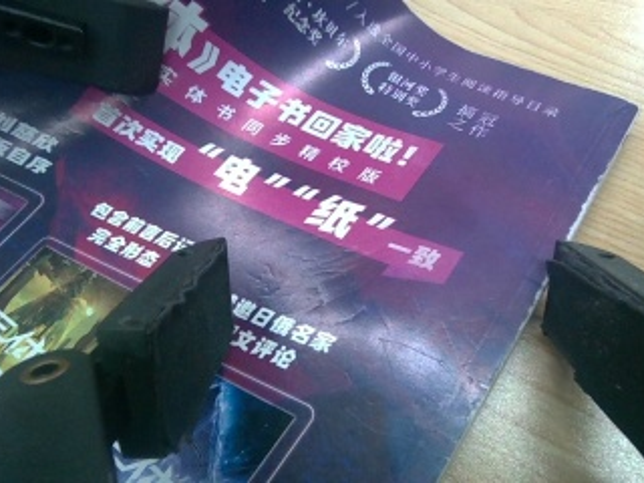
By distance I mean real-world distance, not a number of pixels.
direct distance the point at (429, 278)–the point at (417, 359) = 2 cm
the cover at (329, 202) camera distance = 12 cm
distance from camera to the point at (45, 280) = 12 cm
